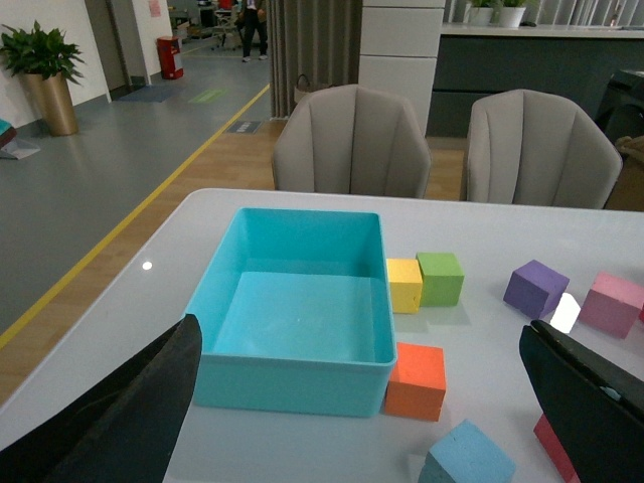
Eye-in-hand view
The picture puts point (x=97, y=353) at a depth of 55 centimetres.
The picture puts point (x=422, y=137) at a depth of 101 centimetres.
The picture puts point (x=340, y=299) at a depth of 64 centimetres.
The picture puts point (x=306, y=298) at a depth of 64 centimetres.
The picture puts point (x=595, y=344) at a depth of 57 centimetres.
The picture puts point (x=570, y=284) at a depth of 69 centimetres.
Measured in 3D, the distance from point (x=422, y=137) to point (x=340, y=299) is 57 centimetres.
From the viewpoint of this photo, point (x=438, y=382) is 43 centimetres away.
